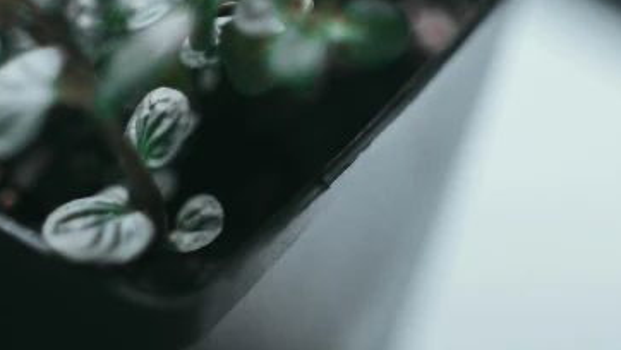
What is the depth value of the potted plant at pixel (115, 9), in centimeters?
20.4 centimeters
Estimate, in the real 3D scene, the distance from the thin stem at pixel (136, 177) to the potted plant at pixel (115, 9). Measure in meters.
0.021 meters
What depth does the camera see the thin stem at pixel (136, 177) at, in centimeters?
19.4 centimeters
